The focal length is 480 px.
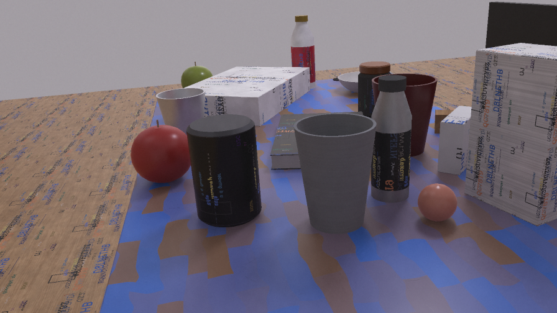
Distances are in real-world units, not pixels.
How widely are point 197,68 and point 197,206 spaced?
0.646m

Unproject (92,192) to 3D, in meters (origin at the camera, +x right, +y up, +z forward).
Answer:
(-0.991, -0.194, 2.551)

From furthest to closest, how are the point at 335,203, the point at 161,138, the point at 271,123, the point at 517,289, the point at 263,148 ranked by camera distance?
1. the point at 271,123
2. the point at 263,148
3. the point at 161,138
4. the point at 335,203
5. the point at 517,289

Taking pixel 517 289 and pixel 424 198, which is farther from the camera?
pixel 424 198

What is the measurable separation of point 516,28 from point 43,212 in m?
2.194

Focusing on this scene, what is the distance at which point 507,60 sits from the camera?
476 millimetres

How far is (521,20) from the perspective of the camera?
3.774 ft

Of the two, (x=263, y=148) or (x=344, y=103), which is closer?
(x=263, y=148)

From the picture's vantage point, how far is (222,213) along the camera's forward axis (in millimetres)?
513

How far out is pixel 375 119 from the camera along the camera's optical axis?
0.533 m

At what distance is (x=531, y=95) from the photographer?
1.508 ft

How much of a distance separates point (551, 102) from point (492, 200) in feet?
0.434

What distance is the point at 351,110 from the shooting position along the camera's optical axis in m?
0.946

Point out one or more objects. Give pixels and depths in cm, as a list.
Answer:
- box (454, 141): 60.5 cm
- bottle (391, 141): 52.9 cm
- cup (336, 168): 46.1 cm

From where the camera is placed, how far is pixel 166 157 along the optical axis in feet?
2.012

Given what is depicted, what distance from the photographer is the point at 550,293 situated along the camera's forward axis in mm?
386

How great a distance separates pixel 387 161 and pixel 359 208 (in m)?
0.078

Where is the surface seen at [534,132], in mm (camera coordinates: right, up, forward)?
(250, 23, 465)
